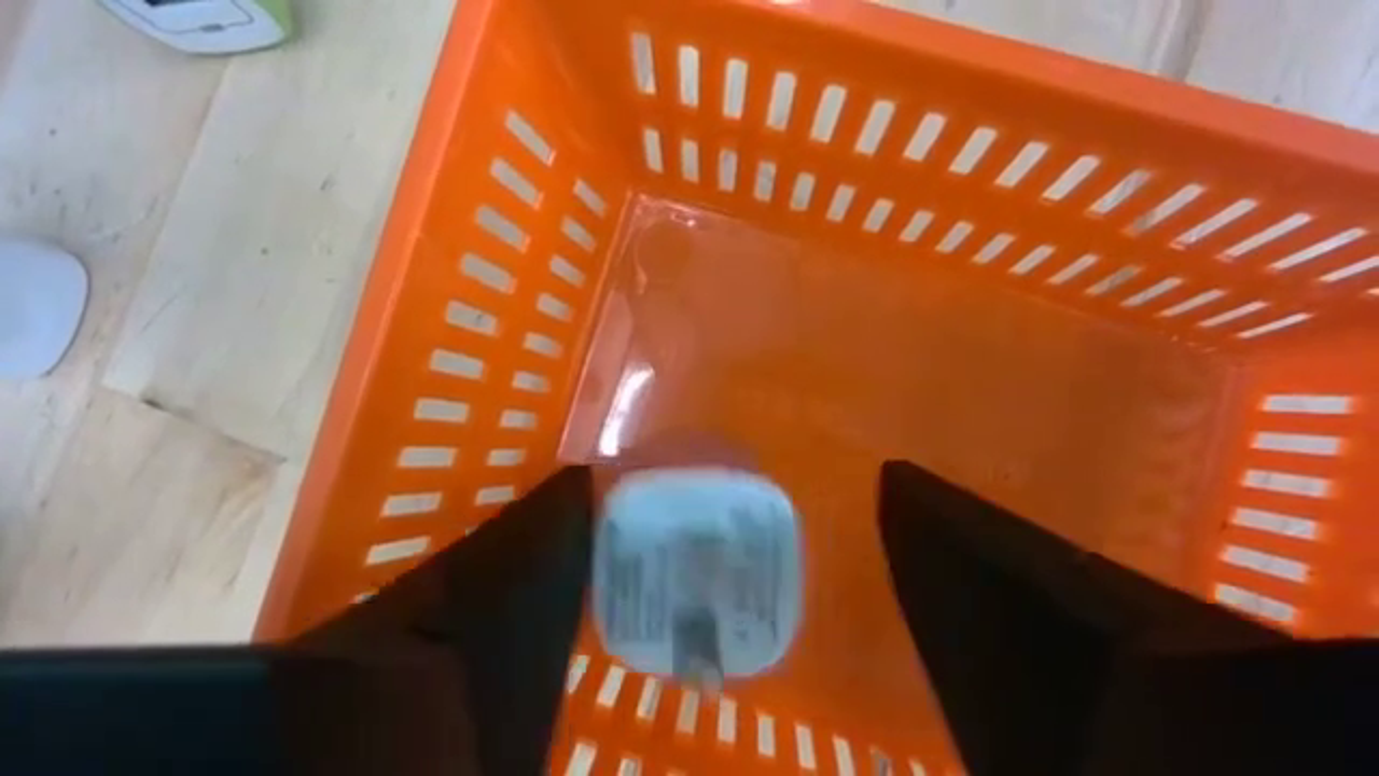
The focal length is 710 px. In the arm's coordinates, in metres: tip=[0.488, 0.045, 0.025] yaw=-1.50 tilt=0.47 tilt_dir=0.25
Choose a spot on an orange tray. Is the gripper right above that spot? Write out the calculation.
Orange tray: at (845, 236)
Going straight down, the gripper lands at: (754, 499)
Gap right in the picture ≈ 0.018 m
Gap up in the picture ≈ 0.049 m
Picture right, in the arm's axes = (cos(yaw), sin(yaw)) = (cos(-1.50), sin(-1.50)) = (0.071, -0.997)
Picture up, in the arm's axes = (-sin(yaw), cos(yaw)) = (0.997, 0.071)
Move = gap right × picture right + gap up × picture up = 0.018 × (0.071, -0.997) + 0.049 × (0.997, 0.071) = (0.050, -0.014) m
New position = tip + move = (0.488, 0.045) + (0.050, -0.014) = (0.538, 0.031) m
Length of the move = √(0.050² + (-0.014)²) = 0.052 m
Lined up (within 0.02 m)? 0.052 ≥ 0.02, so no
